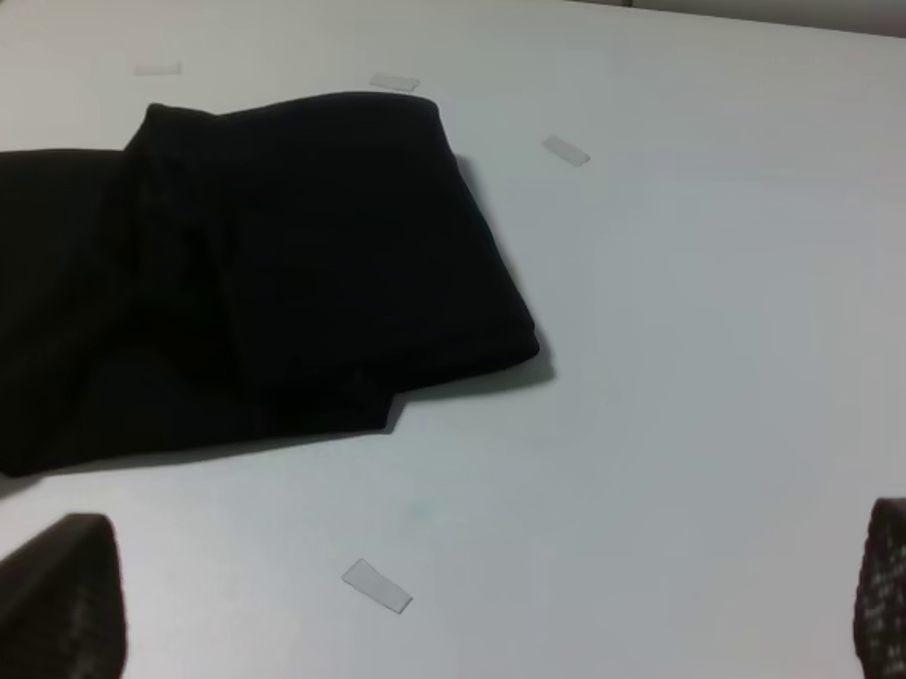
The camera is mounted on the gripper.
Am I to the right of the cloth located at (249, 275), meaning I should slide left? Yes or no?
yes

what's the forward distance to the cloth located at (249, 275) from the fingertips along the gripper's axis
13.5 in

